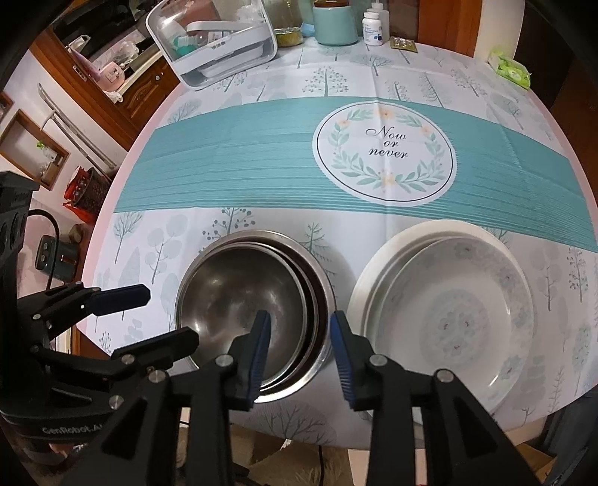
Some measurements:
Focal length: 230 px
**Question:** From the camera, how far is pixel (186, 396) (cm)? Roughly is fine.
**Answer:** ~6 cm

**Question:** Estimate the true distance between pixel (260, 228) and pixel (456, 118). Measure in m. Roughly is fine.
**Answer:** ~0.36 m

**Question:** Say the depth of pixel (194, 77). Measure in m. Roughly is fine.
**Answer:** ~0.38 m

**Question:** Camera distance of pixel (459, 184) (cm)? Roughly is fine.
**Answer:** ~23 cm

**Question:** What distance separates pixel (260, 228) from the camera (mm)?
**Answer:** ~258 mm

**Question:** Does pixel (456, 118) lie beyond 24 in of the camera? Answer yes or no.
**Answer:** no

